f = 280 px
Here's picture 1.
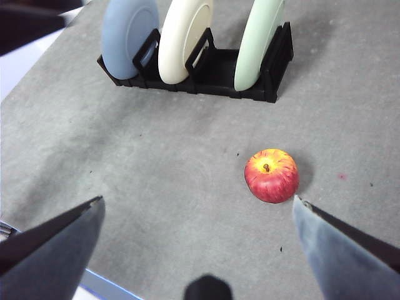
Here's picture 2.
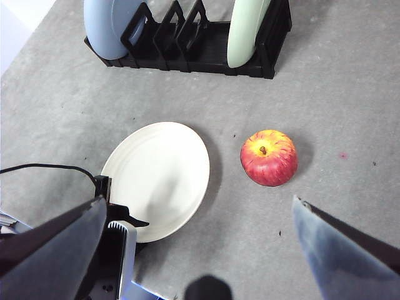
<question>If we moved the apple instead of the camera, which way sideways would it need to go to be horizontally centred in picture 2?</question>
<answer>Left.</answer>
